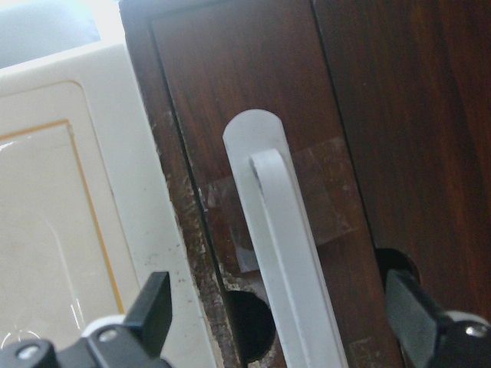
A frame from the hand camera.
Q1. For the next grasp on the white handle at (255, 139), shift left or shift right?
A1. left

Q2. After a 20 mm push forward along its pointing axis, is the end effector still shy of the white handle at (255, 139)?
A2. yes

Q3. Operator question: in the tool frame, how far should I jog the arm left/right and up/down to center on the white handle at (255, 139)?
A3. left: 10 mm and up: 55 mm

